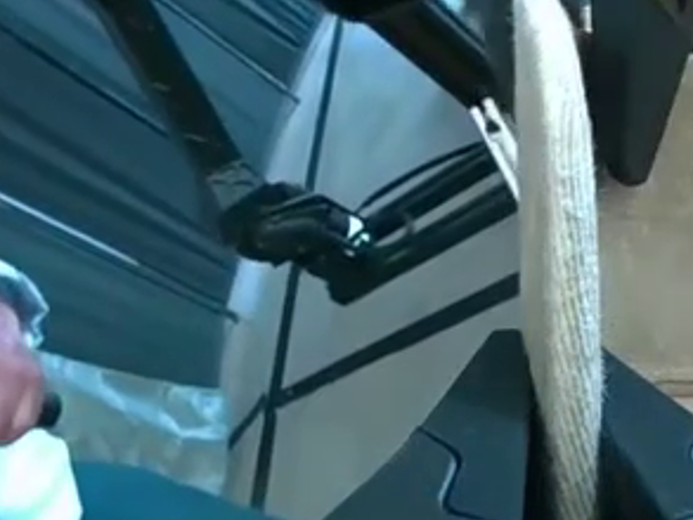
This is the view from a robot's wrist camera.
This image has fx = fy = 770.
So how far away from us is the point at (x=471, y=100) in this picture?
Around 0.52 metres.
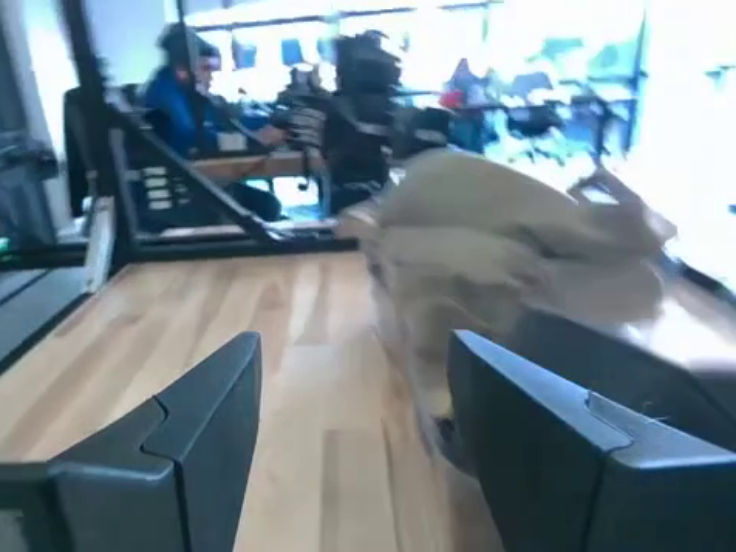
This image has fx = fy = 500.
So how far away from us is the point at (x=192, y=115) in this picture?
Around 1.93 metres.
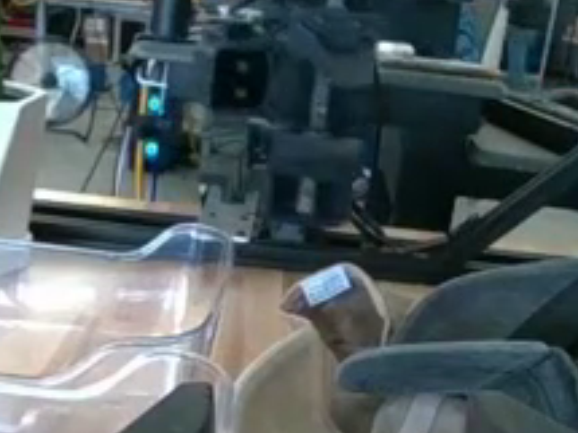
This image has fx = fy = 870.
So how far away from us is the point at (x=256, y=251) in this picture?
Around 0.72 metres.
